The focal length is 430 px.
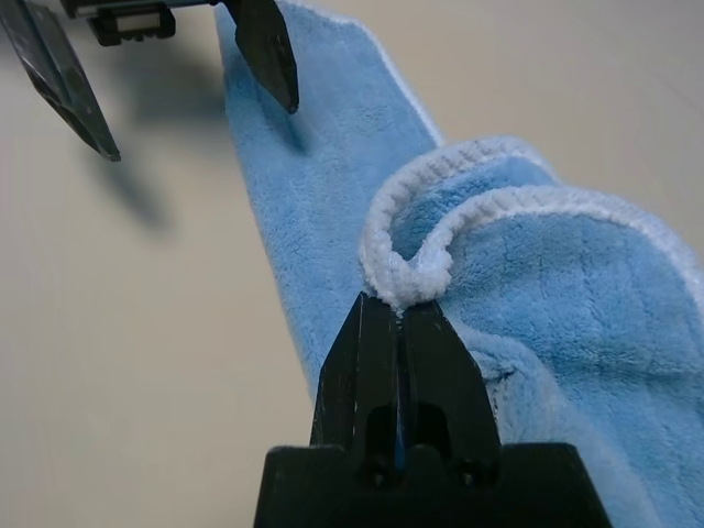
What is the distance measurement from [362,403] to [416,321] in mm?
28

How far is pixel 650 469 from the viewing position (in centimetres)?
13.0

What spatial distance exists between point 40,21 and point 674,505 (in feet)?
0.82

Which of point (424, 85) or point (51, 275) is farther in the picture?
point (424, 85)

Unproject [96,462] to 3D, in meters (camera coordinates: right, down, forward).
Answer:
(-0.076, 0.061, 0.132)

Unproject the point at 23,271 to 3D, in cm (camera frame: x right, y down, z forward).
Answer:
(-12.0, 0.3, 16.1)

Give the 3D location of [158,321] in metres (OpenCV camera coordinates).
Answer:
(-0.069, 0.022, 0.161)

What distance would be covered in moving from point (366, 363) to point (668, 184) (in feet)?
1.02

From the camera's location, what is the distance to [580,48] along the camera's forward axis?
40.4 cm

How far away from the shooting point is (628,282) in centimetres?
13.3

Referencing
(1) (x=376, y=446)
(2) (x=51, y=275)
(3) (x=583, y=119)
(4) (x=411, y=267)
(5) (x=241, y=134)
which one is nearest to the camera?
(1) (x=376, y=446)

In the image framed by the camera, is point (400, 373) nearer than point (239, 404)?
Yes

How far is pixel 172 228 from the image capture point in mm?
187

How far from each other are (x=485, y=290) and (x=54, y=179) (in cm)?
18.4

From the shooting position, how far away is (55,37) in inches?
5.70

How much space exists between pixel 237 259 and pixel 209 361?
0.153 ft

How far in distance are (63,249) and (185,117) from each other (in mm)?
97

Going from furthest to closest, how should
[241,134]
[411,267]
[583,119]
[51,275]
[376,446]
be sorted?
[583,119] → [241,134] → [51,275] → [411,267] → [376,446]

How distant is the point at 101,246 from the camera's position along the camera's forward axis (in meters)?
0.17

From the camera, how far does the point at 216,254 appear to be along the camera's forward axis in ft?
0.60

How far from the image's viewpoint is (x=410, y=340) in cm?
9.7

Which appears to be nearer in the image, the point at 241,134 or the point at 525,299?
the point at 525,299

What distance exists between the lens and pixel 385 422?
82mm
